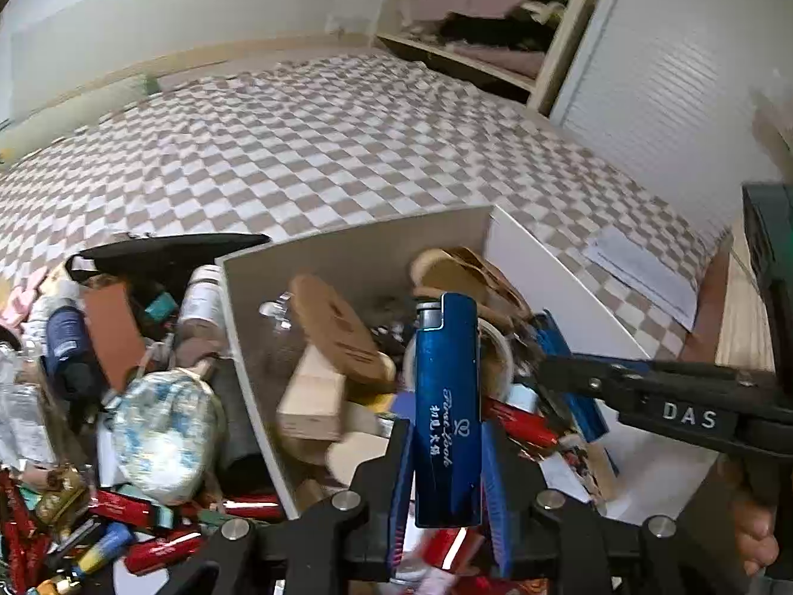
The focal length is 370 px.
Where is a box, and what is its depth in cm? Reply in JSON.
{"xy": [363, 260], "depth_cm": 31.1}
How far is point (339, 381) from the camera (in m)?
0.225
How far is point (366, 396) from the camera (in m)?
0.266
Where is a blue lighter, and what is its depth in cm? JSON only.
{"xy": [446, 441], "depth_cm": 11.4}
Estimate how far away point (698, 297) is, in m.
0.557
